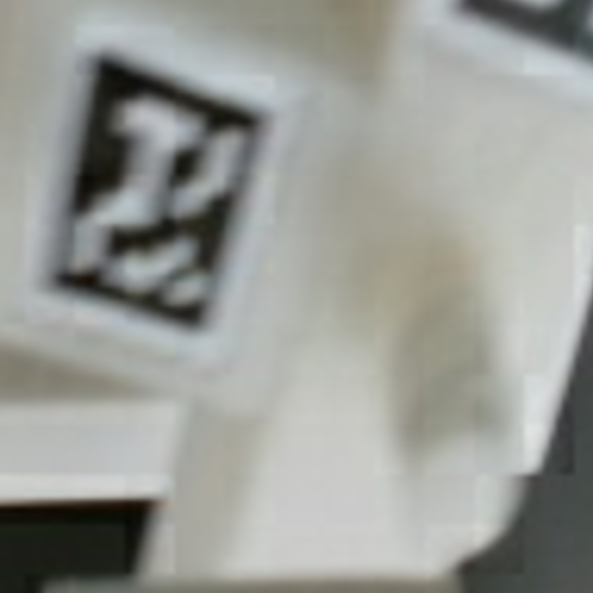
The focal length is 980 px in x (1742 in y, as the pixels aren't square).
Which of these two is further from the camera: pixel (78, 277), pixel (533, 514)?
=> Pixel (533, 514).
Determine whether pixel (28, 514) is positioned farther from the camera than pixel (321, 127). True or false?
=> True.
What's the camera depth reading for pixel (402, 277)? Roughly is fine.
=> 11 centimetres.
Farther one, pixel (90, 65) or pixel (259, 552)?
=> Pixel (259, 552).
